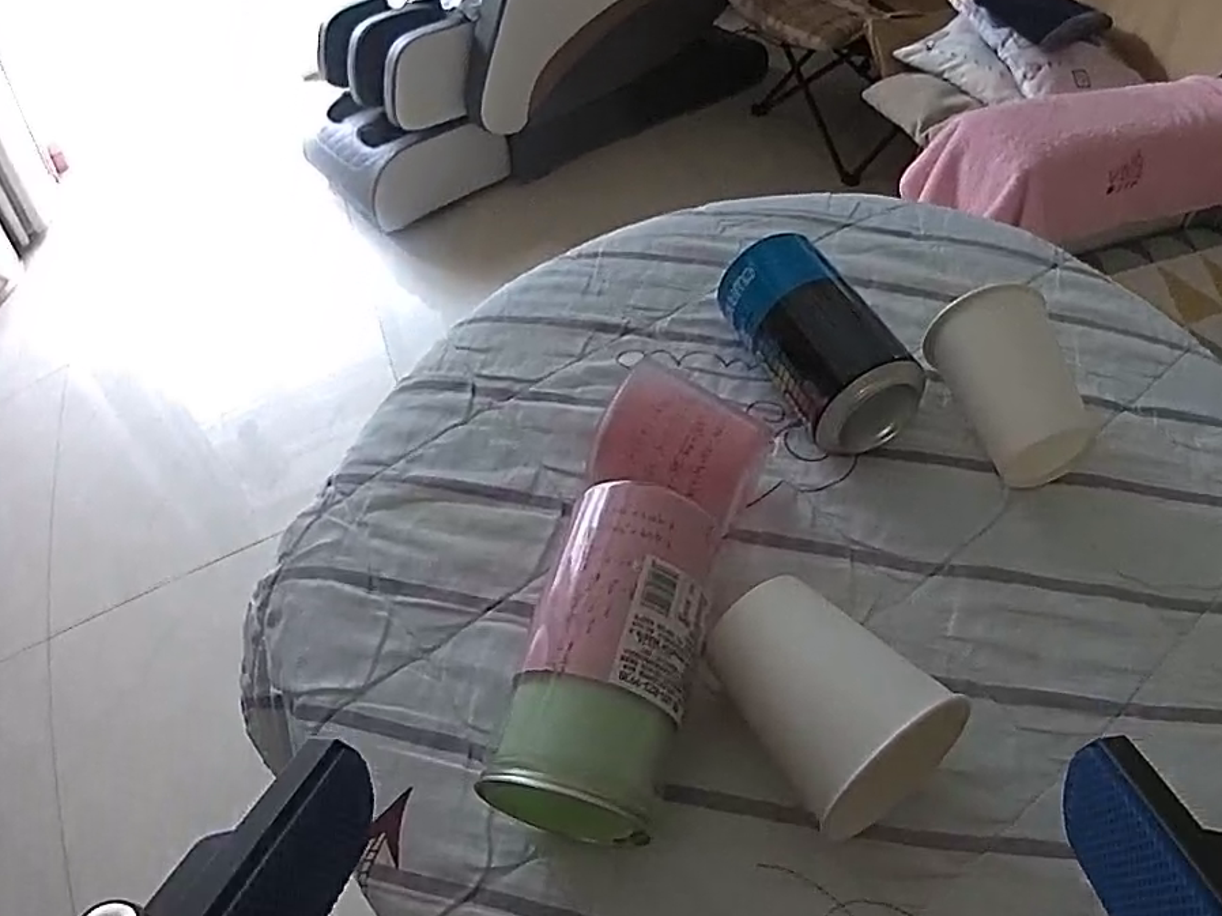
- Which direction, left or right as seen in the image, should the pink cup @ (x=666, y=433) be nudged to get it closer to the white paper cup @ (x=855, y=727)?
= right
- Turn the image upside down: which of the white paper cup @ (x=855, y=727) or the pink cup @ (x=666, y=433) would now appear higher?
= the white paper cup
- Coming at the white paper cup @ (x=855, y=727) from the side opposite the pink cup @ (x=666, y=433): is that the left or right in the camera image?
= right
